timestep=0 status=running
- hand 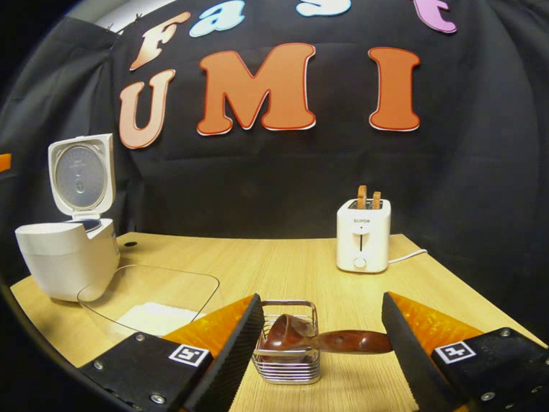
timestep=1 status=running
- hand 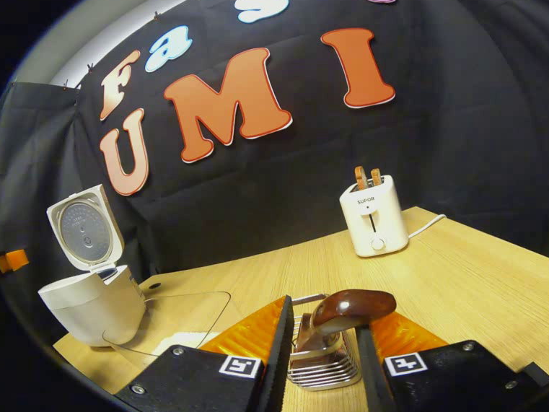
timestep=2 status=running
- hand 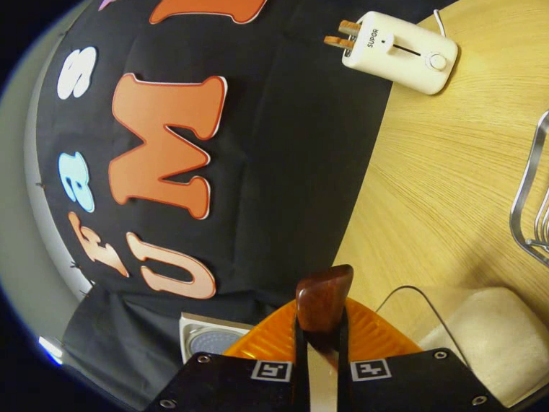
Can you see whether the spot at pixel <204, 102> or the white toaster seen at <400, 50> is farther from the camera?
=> the spot at pixel <204, 102>
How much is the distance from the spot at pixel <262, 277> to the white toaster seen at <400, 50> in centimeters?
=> About 71.3 cm apart.
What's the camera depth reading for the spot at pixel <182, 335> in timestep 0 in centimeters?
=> Roughly 9.8 cm from the viewpoint.
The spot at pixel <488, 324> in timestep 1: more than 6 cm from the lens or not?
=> Yes
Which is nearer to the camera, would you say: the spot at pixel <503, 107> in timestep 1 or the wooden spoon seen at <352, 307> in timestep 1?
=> The wooden spoon seen at <352, 307> in timestep 1 is nearer the lens.
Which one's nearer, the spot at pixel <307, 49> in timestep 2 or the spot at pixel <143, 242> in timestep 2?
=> The spot at pixel <307, 49> in timestep 2, it seems.
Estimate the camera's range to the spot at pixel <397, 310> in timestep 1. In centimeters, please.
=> I'd say 27.7 cm.
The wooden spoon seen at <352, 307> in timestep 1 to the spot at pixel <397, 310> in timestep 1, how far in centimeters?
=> Estimated: 26.5 cm.
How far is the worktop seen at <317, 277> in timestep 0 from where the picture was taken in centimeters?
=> I'd say 50.3 cm.
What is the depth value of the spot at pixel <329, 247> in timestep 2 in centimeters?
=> 65.2 cm, roughly.
